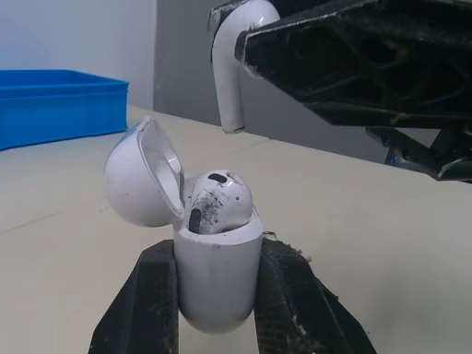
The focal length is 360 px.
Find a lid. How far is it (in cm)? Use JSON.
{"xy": [144, 175], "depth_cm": 7.2}
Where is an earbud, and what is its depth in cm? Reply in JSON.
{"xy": [219, 207], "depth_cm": 7.5}
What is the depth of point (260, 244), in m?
0.078
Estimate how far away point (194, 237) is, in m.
0.075
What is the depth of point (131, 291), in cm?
7.1
